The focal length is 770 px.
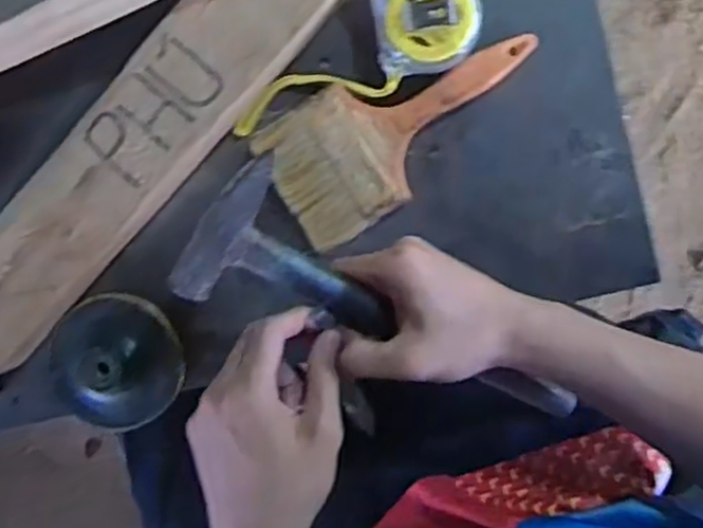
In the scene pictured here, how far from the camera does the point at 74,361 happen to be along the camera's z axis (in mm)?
530

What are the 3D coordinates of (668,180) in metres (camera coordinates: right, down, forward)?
(0.507, -0.133, 1.213)

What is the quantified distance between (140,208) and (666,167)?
0.96 metres

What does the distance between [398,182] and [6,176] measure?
0.28 metres

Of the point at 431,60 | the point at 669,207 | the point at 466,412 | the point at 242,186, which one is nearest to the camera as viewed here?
the point at 242,186

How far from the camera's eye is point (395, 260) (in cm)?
45.1

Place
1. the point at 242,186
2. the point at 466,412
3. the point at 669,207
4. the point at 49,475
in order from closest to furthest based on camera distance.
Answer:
the point at 242,186, the point at 466,412, the point at 669,207, the point at 49,475

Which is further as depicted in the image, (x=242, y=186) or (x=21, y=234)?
(x=21, y=234)

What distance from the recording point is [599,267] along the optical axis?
50.6 centimetres

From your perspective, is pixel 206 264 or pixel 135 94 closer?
pixel 206 264

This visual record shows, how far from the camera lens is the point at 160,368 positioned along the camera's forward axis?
1.752 ft

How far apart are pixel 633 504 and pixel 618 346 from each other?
0.11 meters

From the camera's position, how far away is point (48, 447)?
1.39 m

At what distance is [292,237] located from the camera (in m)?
0.53

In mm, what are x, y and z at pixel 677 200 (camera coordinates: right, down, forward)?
(519, -101, 1211)

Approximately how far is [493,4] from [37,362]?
399 millimetres

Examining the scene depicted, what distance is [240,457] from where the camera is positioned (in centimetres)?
41.9

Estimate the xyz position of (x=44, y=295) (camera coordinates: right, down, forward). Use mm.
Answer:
(-202, 21, 520)

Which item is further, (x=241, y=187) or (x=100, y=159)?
(x=100, y=159)

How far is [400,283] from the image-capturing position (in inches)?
17.66

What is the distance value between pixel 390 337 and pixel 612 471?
17.9 centimetres

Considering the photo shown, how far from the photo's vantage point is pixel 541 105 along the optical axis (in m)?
0.50

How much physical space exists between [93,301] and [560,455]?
330mm
